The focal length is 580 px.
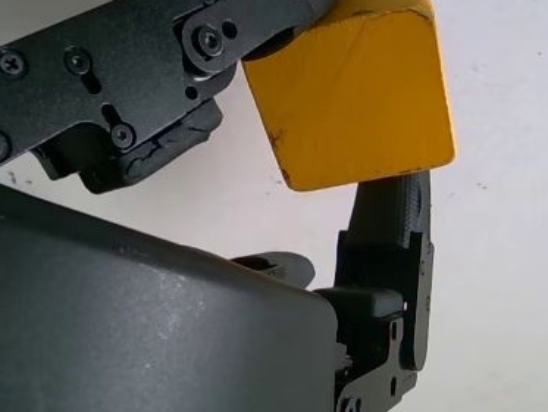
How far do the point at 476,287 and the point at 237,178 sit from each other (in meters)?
0.21

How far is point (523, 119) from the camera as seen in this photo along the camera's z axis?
1.010 feet

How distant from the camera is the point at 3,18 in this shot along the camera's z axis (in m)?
0.22

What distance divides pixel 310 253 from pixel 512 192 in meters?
0.13

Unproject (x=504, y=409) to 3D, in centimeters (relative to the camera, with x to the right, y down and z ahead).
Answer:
(22.5, 19.8, 57.2)

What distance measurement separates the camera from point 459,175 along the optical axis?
330 millimetres

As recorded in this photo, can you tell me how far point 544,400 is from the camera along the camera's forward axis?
0.57 meters

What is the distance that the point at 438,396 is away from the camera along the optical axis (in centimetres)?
53.1

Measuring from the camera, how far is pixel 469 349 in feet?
1.56

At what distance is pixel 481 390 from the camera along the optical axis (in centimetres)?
53.3

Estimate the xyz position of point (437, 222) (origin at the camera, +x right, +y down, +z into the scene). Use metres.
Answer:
(0.101, 0.010, 0.356)

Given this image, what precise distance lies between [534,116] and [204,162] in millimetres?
179

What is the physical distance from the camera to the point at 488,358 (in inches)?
19.39

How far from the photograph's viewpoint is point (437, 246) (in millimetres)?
373

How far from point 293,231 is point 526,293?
20.1 centimetres

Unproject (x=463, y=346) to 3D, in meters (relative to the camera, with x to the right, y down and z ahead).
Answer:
(0.153, 0.113, 0.472)
